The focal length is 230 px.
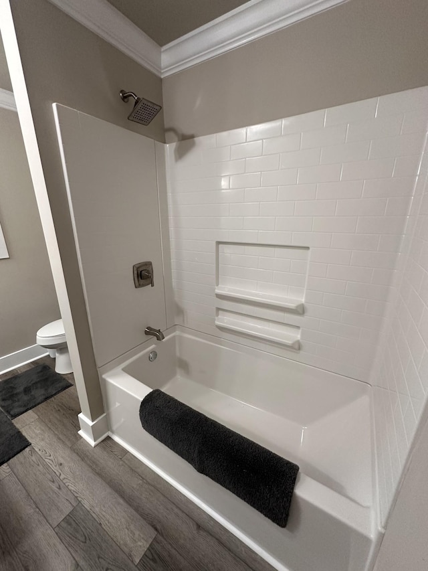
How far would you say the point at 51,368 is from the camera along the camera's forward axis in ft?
7.00

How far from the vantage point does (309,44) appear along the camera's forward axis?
1.04m

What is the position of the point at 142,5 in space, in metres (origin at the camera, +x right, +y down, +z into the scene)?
(-0.34, -1.34, 1.09)

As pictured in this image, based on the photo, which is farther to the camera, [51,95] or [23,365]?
[23,365]

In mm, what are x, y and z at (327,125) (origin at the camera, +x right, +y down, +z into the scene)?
(536, -756, 1076)

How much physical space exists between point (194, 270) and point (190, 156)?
0.75 meters

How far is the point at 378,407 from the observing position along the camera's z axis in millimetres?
1033

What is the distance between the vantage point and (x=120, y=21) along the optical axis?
1151 millimetres

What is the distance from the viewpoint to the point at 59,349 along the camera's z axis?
2.07 m

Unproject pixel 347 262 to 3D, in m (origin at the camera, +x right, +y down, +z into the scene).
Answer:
(0.69, -0.12, 1.17)

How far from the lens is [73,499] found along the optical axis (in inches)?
45.3

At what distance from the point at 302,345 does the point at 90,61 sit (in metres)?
1.86

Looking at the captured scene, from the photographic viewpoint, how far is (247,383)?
1636mm

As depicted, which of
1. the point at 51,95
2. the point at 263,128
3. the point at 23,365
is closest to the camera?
the point at 51,95

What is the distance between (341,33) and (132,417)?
209 cm

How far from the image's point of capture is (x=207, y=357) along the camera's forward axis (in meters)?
1.77

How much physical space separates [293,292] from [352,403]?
691 mm

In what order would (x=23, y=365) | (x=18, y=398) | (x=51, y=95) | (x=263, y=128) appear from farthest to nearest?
(x=23, y=365), (x=18, y=398), (x=263, y=128), (x=51, y=95)

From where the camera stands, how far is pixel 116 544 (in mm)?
995

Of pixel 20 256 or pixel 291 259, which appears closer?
pixel 291 259

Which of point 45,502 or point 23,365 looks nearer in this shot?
point 45,502

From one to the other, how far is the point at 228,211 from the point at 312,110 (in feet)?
2.09

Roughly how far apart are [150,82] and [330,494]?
221 centimetres
